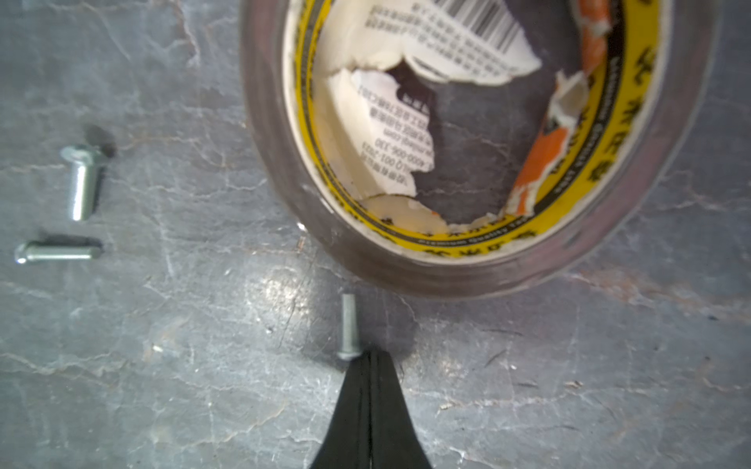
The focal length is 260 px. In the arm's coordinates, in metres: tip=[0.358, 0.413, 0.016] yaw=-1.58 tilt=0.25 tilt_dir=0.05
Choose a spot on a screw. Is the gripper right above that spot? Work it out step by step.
Screw: at (87, 158)
Spot straight below the gripper: (371, 368)
Offset right in the picture: about -0.087 m
Offset up in the picture: about 0.070 m
Picture right, in the arm's axes = (cos(yaw), sin(yaw)) = (cos(-1.58), sin(-1.58)) = (-0.009, -1.000)
Picture up, in the arm's axes = (-sin(yaw), cos(yaw)) = (1.000, -0.009)
Move = offset right * picture right + offset up * picture up = -0.087 * (-0.009, -1.000) + 0.070 * (1.000, -0.009) = (0.071, 0.086) m
New position = tip + move = (0.358, 0.413) + (0.071, 0.086) = (0.429, 0.499) m
Length of the move = sqrt(0.071^2 + 0.086^2) = 0.112 m
Lined up (within 0.02 m)? 0.112 >= 0.02, so no
